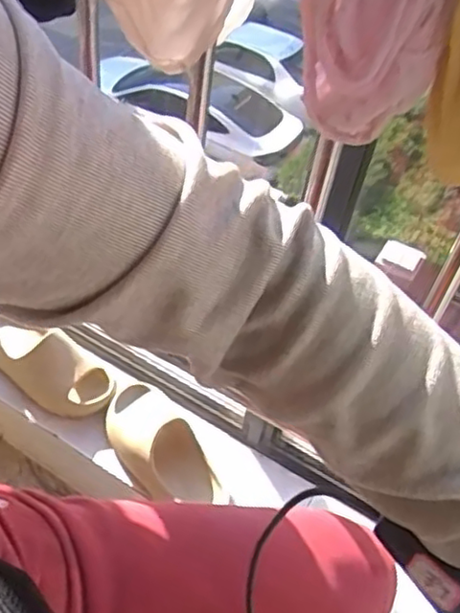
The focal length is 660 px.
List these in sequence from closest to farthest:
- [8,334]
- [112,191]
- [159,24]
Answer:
[112,191], [159,24], [8,334]

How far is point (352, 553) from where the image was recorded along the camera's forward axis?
60.0cm

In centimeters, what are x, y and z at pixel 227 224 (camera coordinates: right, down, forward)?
(-0.1, -3.5, 28.3)

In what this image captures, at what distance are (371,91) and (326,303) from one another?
256 mm

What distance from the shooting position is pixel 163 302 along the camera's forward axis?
0.287 meters

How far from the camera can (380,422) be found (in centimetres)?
30.6

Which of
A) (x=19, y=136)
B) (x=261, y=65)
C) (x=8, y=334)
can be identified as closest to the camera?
(x=19, y=136)

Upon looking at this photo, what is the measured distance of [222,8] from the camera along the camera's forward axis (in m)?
0.547

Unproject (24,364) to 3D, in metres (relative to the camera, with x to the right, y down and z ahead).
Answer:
(-0.348, 0.098, 1.095)

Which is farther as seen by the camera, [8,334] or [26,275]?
[8,334]

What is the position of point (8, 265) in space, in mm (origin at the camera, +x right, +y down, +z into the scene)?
(-88, -16, 255)

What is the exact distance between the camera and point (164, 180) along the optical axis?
0.876ft

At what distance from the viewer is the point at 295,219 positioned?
307mm

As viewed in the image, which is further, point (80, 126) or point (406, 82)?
point (406, 82)

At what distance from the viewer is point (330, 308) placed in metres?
0.304

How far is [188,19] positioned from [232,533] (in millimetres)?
440

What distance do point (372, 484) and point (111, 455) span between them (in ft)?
2.554

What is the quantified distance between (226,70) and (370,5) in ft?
0.757

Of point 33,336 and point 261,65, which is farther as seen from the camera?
point 33,336

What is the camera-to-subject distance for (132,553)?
19.79 inches

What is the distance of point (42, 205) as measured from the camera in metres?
0.232

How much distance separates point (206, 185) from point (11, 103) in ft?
0.296

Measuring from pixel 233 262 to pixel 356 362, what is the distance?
0.071 meters
